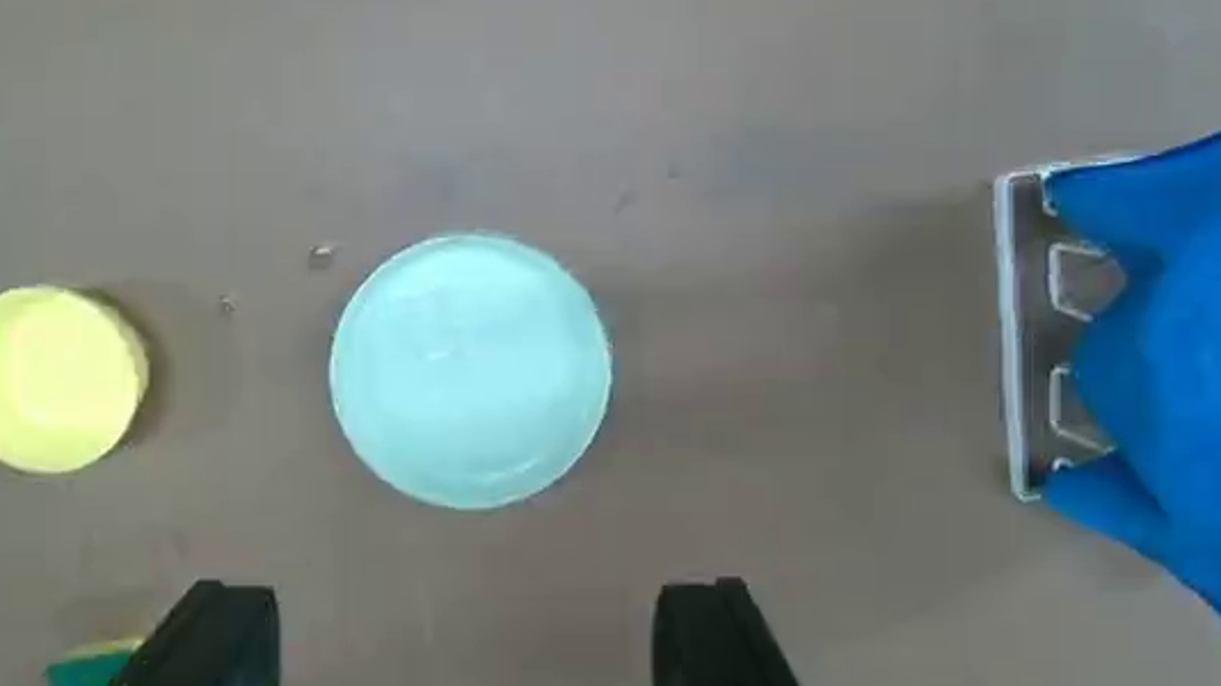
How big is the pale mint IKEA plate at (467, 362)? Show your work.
True span ≈ 18.5 cm
Edges: (330, 371), (609, 371)
Span in the image = 609 − 330 = 279 px
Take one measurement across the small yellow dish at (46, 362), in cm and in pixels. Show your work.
True span ≈ 11.9 cm
Edges: (6, 462), (80, 295)
Span in the image = √((80 − 6)² + (462 − 295)²) = 183 px
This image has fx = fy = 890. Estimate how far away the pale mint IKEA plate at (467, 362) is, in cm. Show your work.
Depth = focal length × true span / span in the image = 890 × 18.5 / 279 = 59.0 cm
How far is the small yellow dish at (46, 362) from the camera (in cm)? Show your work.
Depth = focal length × true span / span in the image = 890 × 11.9 / 183 = 57.9 cm
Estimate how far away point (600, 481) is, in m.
0.615
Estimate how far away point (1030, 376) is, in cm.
59.9
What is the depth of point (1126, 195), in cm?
47.0
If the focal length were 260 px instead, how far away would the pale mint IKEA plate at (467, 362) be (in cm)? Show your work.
Depth = focal length × true span / span in the image = 260 × 18.5 / 279 = 17.2 cm
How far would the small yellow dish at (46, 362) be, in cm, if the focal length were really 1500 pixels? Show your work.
Depth = focal length × true span / span in the image = 1500 × 11.9 / 183 = 97.5 cm
